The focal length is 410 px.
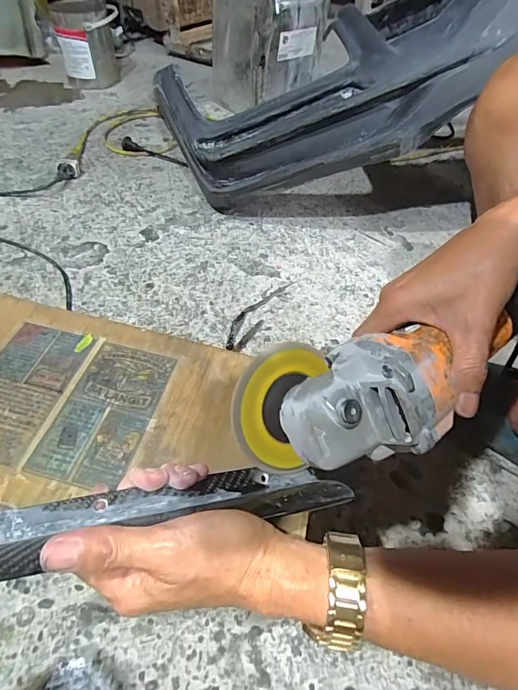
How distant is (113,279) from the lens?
2.330 ft

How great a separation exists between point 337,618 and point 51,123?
1.323 metres

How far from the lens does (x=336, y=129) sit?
0.645 meters

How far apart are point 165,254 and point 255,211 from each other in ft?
0.755

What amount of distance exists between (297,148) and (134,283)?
36.7cm

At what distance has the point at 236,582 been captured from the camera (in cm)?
22.1

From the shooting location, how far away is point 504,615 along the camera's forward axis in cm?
20.3

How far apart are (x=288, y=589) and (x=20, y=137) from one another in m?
1.239

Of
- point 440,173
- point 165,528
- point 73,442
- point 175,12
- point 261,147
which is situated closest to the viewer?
point 165,528

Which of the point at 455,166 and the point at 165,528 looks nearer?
the point at 165,528

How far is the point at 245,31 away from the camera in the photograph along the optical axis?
3.289 feet

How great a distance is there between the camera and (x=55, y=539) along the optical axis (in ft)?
0.653

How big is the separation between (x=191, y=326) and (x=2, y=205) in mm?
533

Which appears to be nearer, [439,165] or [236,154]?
[236,154]

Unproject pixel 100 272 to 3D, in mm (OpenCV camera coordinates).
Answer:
(-283, -131, 719)

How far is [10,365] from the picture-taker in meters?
0.362

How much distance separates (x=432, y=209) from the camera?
0.922 meters

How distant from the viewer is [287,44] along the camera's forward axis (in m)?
1.001

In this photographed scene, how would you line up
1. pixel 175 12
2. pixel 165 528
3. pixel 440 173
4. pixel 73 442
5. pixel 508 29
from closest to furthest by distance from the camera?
pixel 165 528, pixel 73 442, pixel 508 29, pixel 440 173, pixel 175 12

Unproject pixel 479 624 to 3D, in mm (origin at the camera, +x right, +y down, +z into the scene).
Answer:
(105, 132, 204)

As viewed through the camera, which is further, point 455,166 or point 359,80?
point 455,166

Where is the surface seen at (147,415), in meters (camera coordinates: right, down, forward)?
(-0.093, 0.057, 0.344)

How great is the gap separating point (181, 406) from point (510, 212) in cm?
28.3
